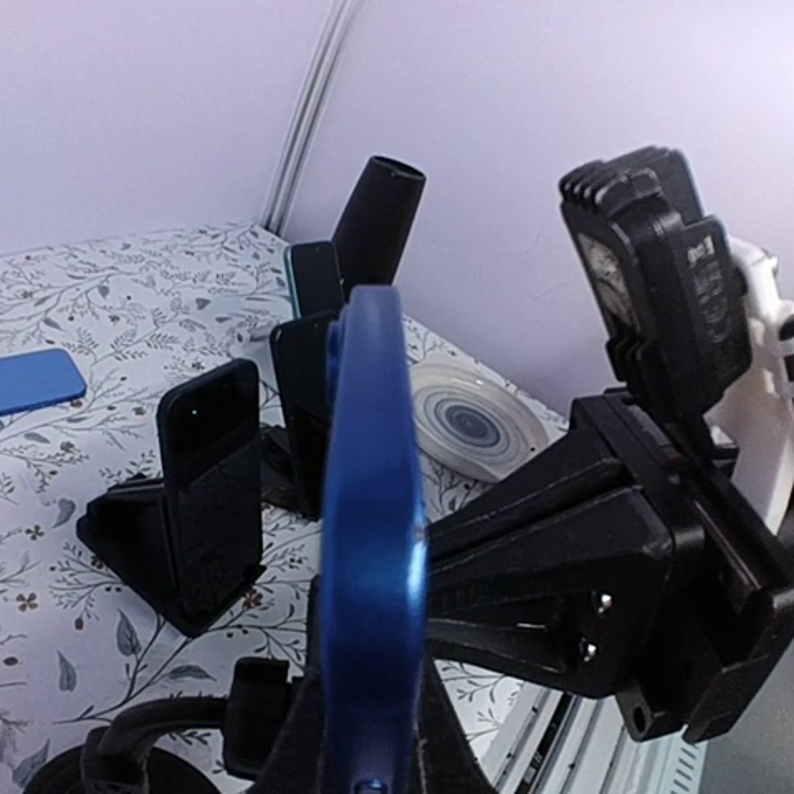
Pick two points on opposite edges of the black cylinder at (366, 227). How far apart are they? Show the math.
Physical size ≈ 8.2 cm
Opposite edges: (340, 219), (405, 241)
Apparent size = √((405 − 340)² + (241 − 219)²) = 69 px
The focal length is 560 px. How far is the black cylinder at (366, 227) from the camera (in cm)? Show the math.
Depth = focal length × physical size / apparent size = 560 × 8.2 / 69 = 66.6 cm
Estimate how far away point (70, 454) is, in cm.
39.0
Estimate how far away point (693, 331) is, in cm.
9.4
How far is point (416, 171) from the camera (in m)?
0.637
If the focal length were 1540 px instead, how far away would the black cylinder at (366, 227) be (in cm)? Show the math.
Depth = focal length × physical size / apparent size = 1540 × 8.2 / 69 = 183.0 cm
